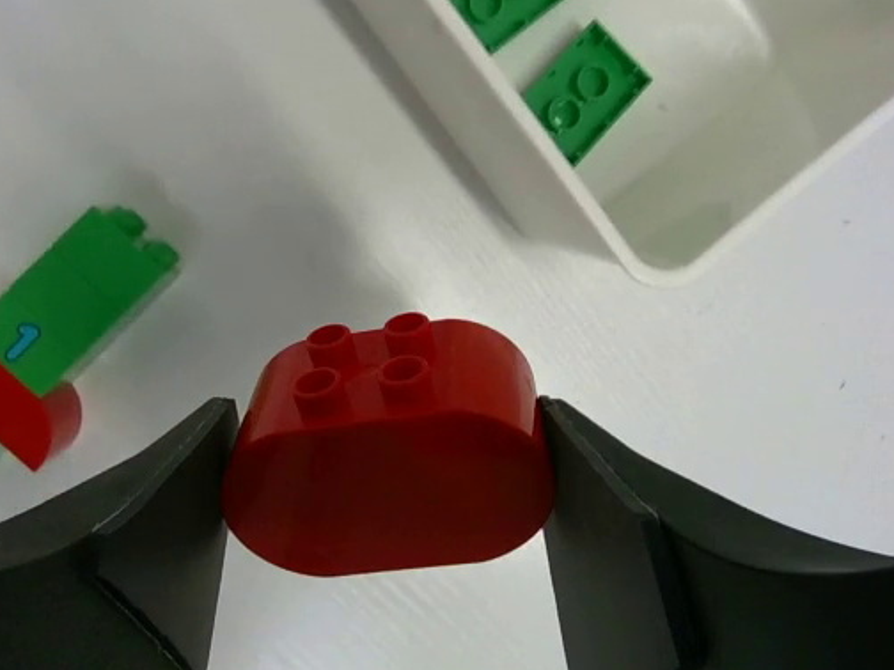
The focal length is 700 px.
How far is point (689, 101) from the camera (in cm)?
27.3
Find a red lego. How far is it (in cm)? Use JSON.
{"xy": [391, 451], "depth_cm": 12.3}
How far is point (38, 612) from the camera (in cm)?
6.2
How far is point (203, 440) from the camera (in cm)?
11.7
